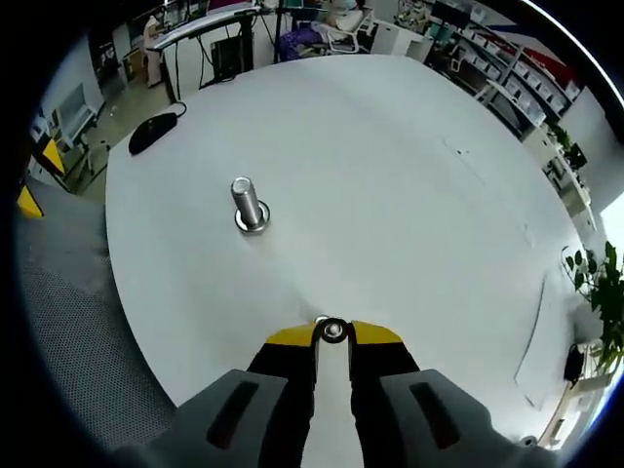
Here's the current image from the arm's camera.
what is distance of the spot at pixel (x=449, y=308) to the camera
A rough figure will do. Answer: Roughly 20 cm.
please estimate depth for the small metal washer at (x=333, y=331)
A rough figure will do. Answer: Roughly 12 cm.
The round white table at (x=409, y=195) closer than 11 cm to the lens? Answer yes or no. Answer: No.
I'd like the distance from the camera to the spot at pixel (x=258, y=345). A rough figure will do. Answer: Roughly 16 cm.
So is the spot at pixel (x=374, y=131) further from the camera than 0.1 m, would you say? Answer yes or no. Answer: Yes.
